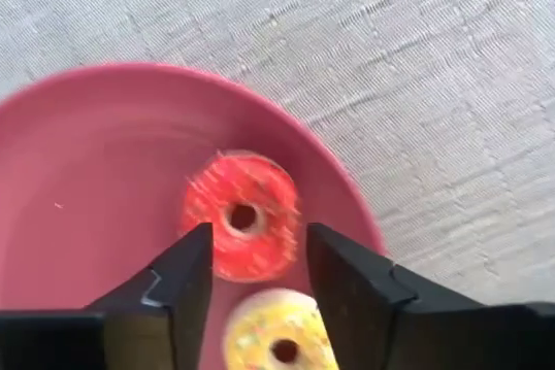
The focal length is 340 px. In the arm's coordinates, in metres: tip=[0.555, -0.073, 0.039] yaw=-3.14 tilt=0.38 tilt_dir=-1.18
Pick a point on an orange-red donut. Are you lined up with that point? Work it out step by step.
Orange-red donut: pixel (241, 195)
Where the gripper would land: (269, 231)
Offset right in the picture: about -0.011 m
Offset up in the picture: about 0.014 m
Picture right, in the arm's axes = (cos(yaw), sin(yaw)) = (cos(-3.14), sin(-3.14)) = (-1.000, -0.002)
Picture up, in the arm's axes = (-sin(yaw), cos(yaw)) = (0.002, -1.000)
Move = offset right * picture right + offset up * picture up = -0.011 * (-1.000, -0.002) + 0.014 * (0.002, -1.000) = (0.011, -0.014) m
Goal = tip + move = (0.555, -0.073) + (0.011, -0.014) = (0.566, -0.087) m
Length of the move = sqrt(0.011^2 + (-0.014)^2) = 0.018 m
Lined up (within 0.02 m)? 0.018 < 0.02, so yes
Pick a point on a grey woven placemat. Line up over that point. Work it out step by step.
Grey woven placemat: pixel (423, 80)
Where the gripper would land: (269, 231)
Offset right in the picture: about 0.065 m
Offset up in the picture: about 0.063 m
Picture right, in the arm's axes = (cos(yaw), sin(yaw)) = (cos(-3.14), sin(-3.14)) = (-1.000, -0.002)
Picture up, in the arm's axes = (-sin(yaw), cos(yaw)) = (0.002, -1.000)
Move = offset right * picture right + offset up * picture up = 0.065 * (-1.000, -0.002) + 0.063 * (0.002, -1.000) = (-0.065, -0.063) m
Goal = tip + move = (0.555, -0.073) + (-0.065, -0.063) = (0.490, -0.136) m
Length of the move = sqrt((-0.065)^2 + (-0.063)^2) = 0.091 m
Already lined up (within 0.02 m)? 0.091 >= 0.02, so no
